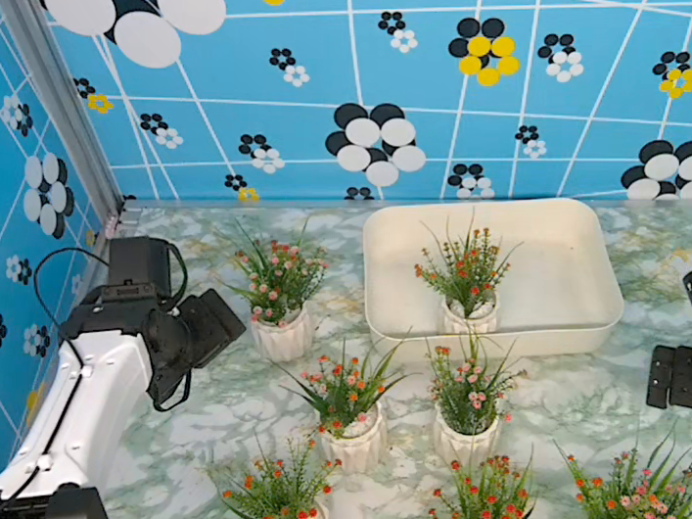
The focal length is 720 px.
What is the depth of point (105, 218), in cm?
126.2
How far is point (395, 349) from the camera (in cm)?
88.3
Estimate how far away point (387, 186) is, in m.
1.255
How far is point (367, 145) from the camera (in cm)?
118.6
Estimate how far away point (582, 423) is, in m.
0.972
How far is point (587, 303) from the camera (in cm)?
110.1
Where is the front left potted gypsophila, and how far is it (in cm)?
(286, 499), 78.8 cm
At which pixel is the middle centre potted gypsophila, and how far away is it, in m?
(469, 386), 0.862 m
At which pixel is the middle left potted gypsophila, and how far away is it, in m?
(346, 394), 0.849 m
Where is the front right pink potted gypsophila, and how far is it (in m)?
(650, 517), 0.734 m
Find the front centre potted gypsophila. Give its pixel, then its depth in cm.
(485, 512), 74.0 cm
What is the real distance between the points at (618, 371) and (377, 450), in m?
0.367
